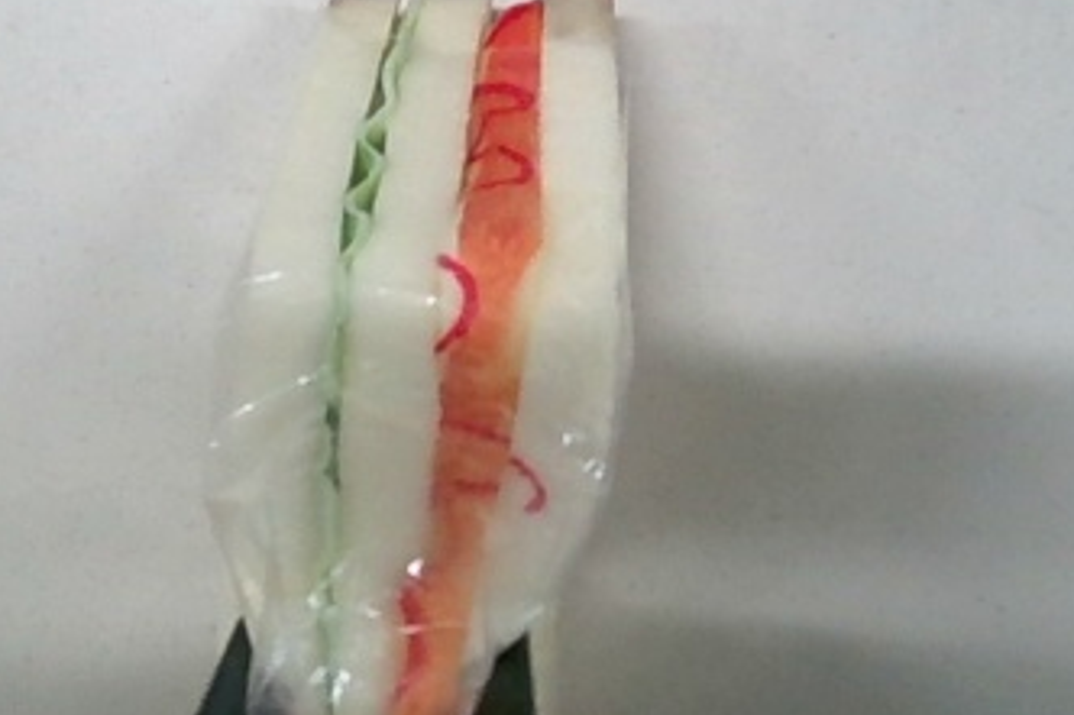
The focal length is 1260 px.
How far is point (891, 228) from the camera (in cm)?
21.4
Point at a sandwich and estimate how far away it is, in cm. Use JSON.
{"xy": [425, 428], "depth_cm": 13.5}
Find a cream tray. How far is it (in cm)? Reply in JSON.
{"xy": [1056, 137], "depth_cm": 21.1}
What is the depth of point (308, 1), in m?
0.214
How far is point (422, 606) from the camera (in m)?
0.129
